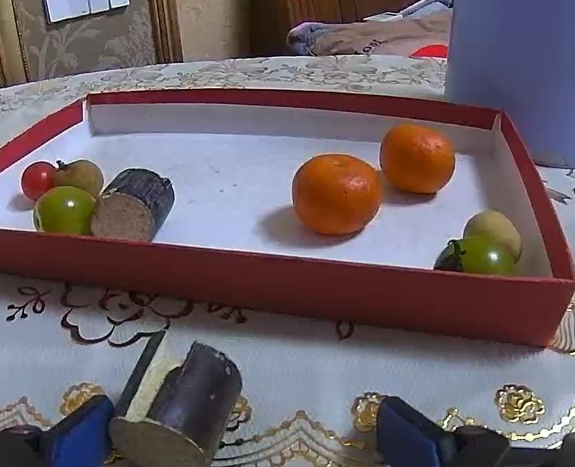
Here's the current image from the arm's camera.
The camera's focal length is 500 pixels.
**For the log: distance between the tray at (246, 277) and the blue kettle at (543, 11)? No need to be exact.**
Around 28 cm, point to point.

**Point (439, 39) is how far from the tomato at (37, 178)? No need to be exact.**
It comes to 105 cm.

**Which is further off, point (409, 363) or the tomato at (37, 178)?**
The tomato at (37, 178) is the farther one.

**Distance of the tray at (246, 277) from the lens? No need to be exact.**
I'd say 20 cm.

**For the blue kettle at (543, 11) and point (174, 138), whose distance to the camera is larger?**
point (174, 138)

